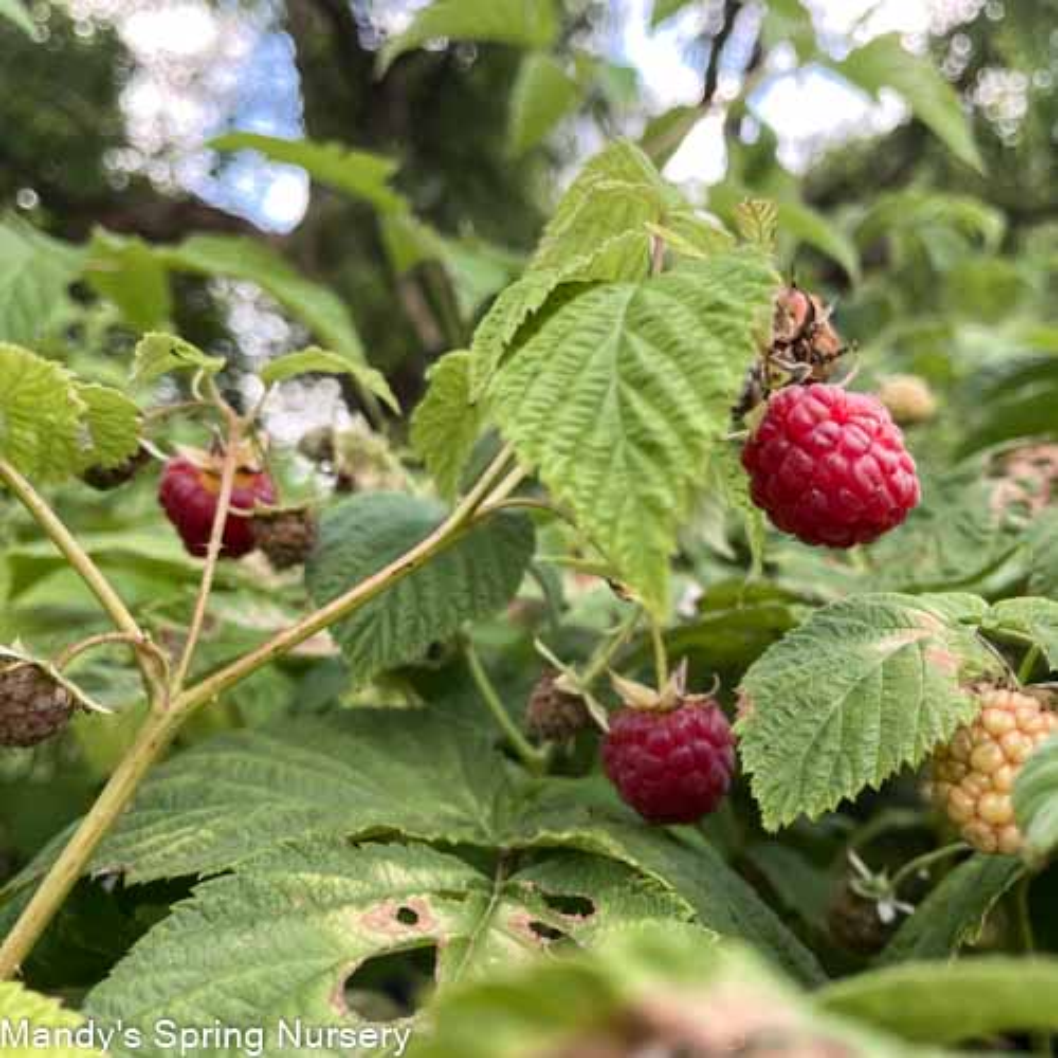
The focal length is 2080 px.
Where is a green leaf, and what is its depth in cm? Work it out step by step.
Location: (637, 403)
Edge pixels: (582, 525), (697, 263)
Span in the image = √((697 - 582)² + (525 - 263)²) = 286 px
Physical span ≈ 3.0 cm
Depth = focal length × physical span / span in the image = 2080 × 3.0 / 286 = 21.8 cm
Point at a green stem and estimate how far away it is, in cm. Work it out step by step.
Location: (500, 712)
Edge pixels: (464, 642), (538, 773)
Span in the image = √((538 - 464)² + (773 - 642)²) = 150 px
Physical span ≈ 2.3 cm
Depth = focal length × physical span / span in the image = 2080 × 2.3 / 150 = 31.9 cm
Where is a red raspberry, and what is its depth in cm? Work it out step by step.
Location: (830, 466)
Edge pixels: (762, 420), (904, 517)
Span in the image = √((904 - 762)² + (517 - 420)²) = 172 px
Physical span ≈ 2.0 cm
Depth = focal length × physical span / span in the image = 2080 × 2.0 / 172 = 24.2 cm
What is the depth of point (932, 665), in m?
0.24
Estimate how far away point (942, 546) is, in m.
0.33
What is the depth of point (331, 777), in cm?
27.6
